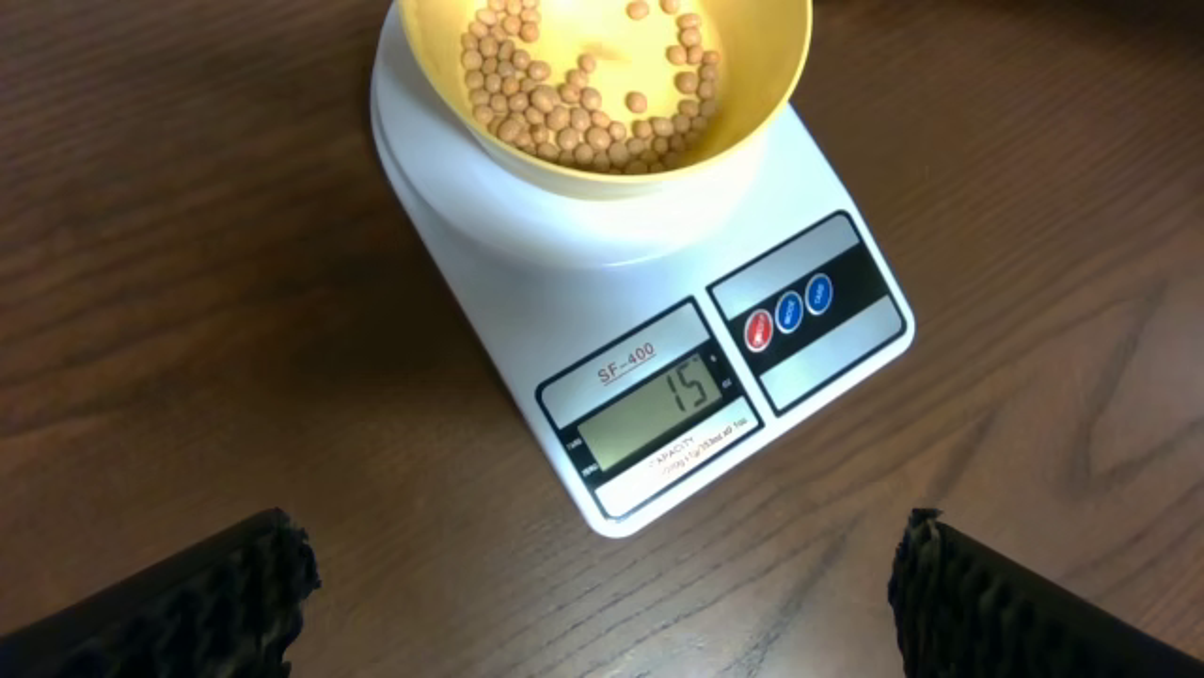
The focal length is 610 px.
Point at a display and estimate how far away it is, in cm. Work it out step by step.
Position in the image: (666, 402)
Edges: (588, 449), (710, 374)
Apparent size = √((710 − 588)² + (449 − 374)²) = 143 px
Physical size ≈ 5.2 cm
Depth = focal length × physical size / apparent size = 610 × 5.2 / 143 = 22.2 cm
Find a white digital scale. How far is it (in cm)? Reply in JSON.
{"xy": [674, 336], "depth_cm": 22.2}
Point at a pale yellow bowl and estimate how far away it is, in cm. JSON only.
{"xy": [762, 76], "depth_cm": 19.3}
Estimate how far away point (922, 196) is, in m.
0.27
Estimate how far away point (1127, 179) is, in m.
0.29
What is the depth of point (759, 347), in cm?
22.8
